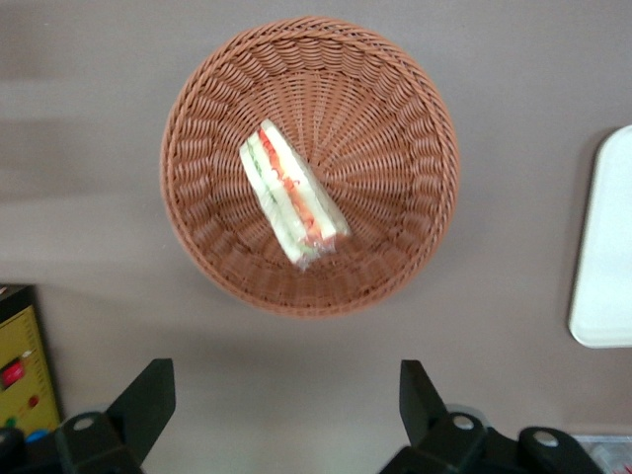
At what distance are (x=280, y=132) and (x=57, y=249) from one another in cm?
31.4

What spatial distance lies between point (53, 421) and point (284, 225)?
1.483 ft

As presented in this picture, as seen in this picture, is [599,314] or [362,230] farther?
[599,314]

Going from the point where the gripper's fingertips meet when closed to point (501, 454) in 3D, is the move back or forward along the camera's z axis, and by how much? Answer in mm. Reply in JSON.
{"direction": "back", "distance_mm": 65}

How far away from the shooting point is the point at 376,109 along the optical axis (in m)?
0.392

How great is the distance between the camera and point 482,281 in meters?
0.460

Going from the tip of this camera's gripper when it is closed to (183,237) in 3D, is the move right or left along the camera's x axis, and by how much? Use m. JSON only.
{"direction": "left", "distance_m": 0.129}

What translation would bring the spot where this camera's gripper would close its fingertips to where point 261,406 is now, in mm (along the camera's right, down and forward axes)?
(-67, 172, 359)

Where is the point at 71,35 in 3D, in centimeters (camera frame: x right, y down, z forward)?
(-25.2, -21.1, 38.8)

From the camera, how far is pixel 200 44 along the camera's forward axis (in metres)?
0.389

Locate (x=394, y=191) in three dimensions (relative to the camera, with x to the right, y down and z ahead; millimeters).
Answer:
(82, -55, 416)

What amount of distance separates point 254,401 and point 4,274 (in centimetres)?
35.3

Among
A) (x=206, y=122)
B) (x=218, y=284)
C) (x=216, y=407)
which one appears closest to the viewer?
(x=206, y=122)

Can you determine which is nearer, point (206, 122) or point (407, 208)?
point (206, 122)

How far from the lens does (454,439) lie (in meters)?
0.096

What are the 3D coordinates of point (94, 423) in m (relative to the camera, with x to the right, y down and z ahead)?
(-0.062, 0.050, 0.105)

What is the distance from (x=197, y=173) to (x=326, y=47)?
7.11 inches

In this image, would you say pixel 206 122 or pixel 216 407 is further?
pixel 216 407

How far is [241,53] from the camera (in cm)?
34.6

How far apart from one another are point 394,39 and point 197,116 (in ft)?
0.695

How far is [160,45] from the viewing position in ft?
1.279

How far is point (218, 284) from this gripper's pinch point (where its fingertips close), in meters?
0.267

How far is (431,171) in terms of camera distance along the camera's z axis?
38.5 cm

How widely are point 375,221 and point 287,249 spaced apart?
140mm

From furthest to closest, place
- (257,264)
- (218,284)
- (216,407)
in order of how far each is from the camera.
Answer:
(216,407) > (257,264) > (218,284)

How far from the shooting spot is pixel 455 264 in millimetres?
454

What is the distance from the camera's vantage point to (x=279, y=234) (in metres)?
0.330
